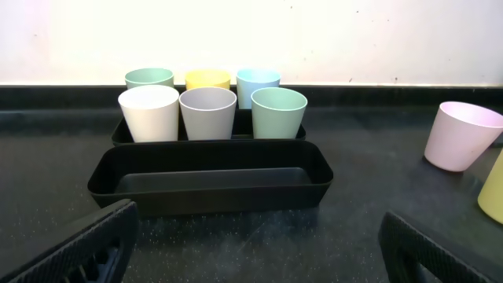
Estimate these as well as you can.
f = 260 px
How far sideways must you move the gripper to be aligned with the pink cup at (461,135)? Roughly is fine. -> 27 cm to the right
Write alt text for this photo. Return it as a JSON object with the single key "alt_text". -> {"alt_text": "Pastel and white cups standing in and around black trays on a dark surface, with gripper fingers at the bottom edge."}
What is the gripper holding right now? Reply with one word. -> Nothing
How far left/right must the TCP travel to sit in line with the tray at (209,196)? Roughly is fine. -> 5 cm to the left
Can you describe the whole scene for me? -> Several plain cups in white, grey, green, yellow and blue stand grouped at a black tray on a dark surface, with an empty black tray in front of them. A pink cup and part of a yellow one are off to the right. The wall behind is pale, and two dark gripper fingers show at the bottom corners.
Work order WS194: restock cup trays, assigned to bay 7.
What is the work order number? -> The work order number is WS194.
